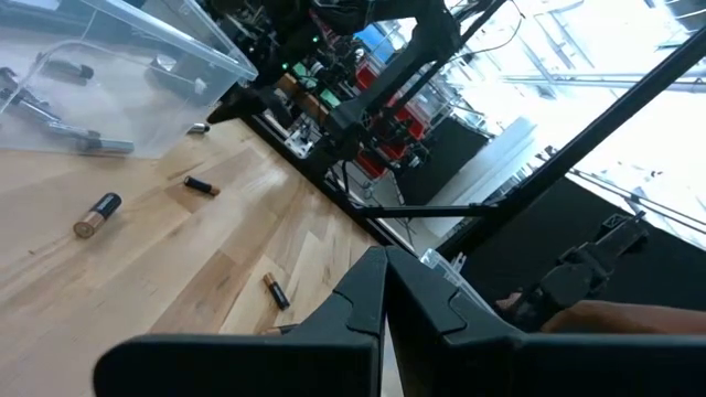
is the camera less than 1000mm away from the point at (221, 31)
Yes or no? Yes.
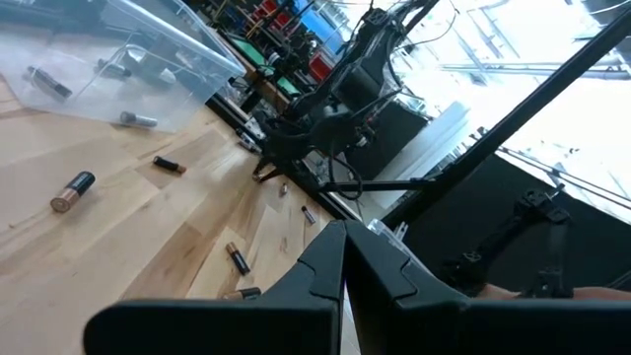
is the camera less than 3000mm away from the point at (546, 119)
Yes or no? No.
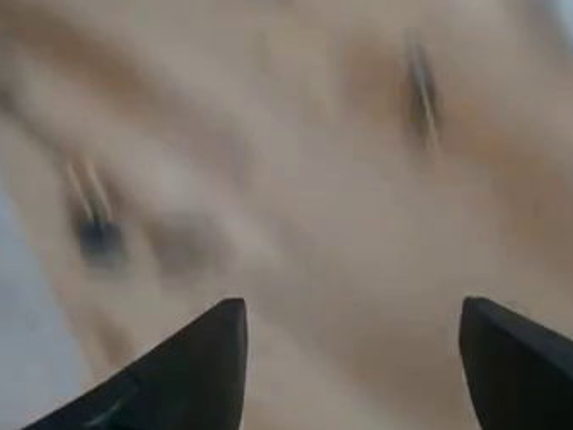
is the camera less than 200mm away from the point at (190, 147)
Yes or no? No.
